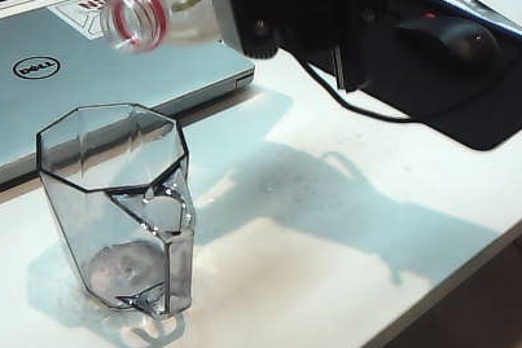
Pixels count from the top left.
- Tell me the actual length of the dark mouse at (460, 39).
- About 9.9 cm.
